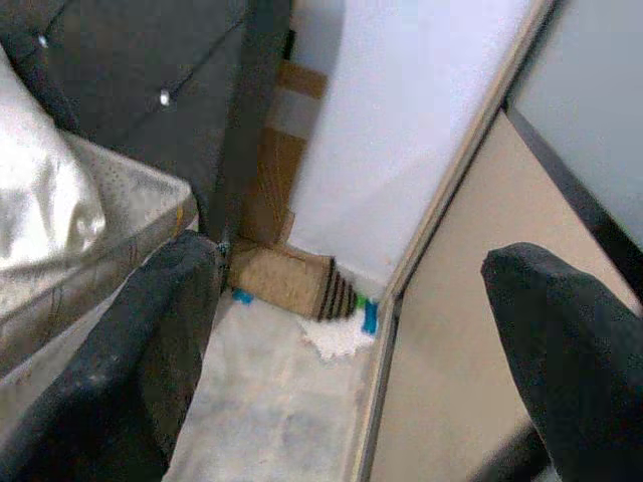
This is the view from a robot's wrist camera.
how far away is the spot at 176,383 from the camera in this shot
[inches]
2.8 inches
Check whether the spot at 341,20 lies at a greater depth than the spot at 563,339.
yes
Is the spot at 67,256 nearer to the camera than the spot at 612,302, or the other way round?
the spot at 612,302
